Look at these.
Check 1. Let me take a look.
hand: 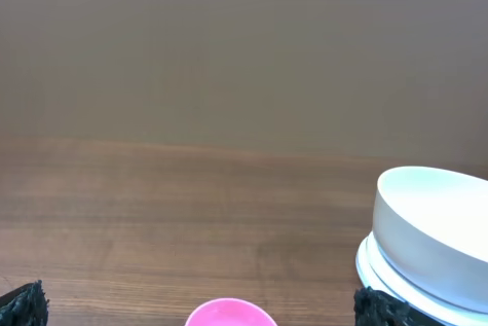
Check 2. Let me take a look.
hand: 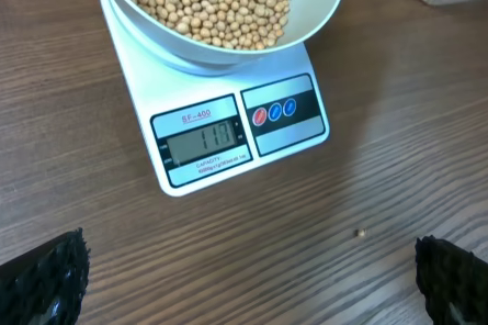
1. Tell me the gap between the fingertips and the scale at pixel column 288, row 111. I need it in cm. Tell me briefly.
Looks like 21.1 cm.
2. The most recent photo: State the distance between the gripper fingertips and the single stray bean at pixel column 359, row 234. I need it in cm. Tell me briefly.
It's 25.3 cm.
